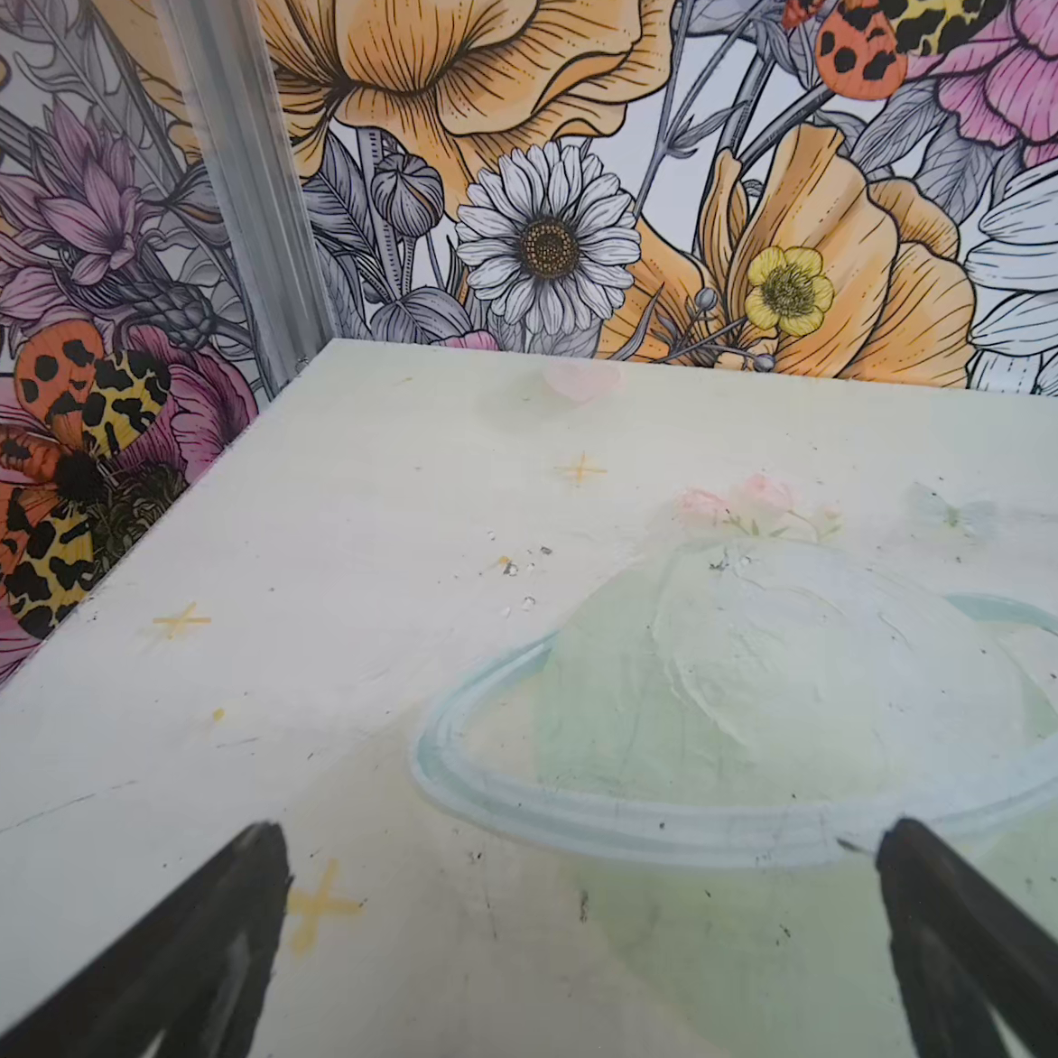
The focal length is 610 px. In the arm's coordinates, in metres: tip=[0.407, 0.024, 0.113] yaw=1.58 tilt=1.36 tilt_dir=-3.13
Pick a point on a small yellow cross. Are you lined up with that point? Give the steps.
Small yellow cross: at (310, 907)
Going straight down, the gripper lands at: (576, 1052)
Error right in the image ≈ -0.079 m
Error up in the image ≈ 0.032 m
Image right, in the arm's axes = (cos(yaw), sin(yaw)) = (cos(1.58), sin(1.58)) = (-0.009, 1.000)
Image up, in the arm's axes = (-sin(yaw), cos(yaw)) = (-1.000, -0.009)
Move = error right × image right + error up × image up = -0.079 × (-0.009, 1.000) + 0.032 × (-1.000, -0.009) = (-0.031, -0.079) m
Target = tip + move = (0.407, 0.024) + (-0.031, -0.079) = (0.376, -0.055) m
Distance to move = √((-0.031)² + (-0.079)²) = 0.085 m
Lined up (within 0.02 m)? 0.085 ≥ 0.02, so no
